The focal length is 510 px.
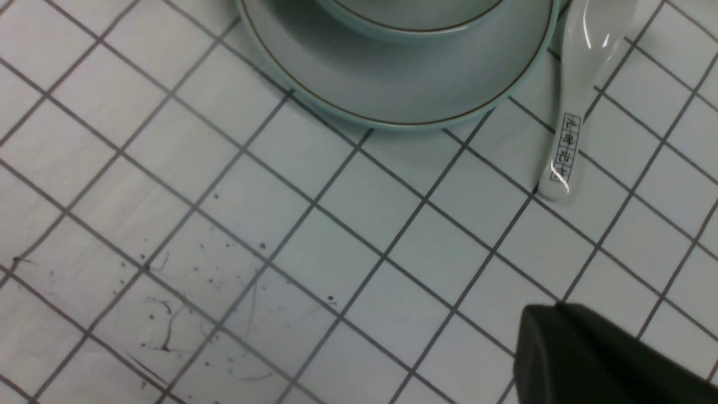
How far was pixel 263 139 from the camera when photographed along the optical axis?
0.276 meters

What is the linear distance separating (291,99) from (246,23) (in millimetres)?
44

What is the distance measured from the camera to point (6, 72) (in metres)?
0.263

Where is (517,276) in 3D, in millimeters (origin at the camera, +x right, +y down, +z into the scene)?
(83, 36, 285)

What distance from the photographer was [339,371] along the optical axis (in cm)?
26.5

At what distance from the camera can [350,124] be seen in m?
0.284

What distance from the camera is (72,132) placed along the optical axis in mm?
263

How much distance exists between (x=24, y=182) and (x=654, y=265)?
34.4 cm

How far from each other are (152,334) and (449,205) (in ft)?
0.554

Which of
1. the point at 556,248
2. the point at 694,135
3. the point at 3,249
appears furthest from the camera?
the point at 694,135

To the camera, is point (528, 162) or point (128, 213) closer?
point (128, 213)

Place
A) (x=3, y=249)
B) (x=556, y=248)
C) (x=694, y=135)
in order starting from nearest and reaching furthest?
(x=3, y=249) < (x=556, y=248) < (x=694, y=135)

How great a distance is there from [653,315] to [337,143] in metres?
0.205

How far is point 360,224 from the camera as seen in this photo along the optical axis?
0.908 ft

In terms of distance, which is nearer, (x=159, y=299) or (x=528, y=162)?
(x=159, y=299)

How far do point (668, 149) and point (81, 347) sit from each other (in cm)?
34.2

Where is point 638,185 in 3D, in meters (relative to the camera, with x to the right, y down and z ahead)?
(0.159, -0.015, 0.302)

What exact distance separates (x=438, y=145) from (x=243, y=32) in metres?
0.125

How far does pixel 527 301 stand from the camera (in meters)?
0.283

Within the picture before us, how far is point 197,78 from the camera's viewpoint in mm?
275

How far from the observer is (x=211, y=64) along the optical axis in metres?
0.277

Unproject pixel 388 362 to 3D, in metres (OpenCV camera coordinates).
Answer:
(0.010, 0.080, 0.269)

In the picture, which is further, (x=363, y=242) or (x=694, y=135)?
(x=694, y=135)
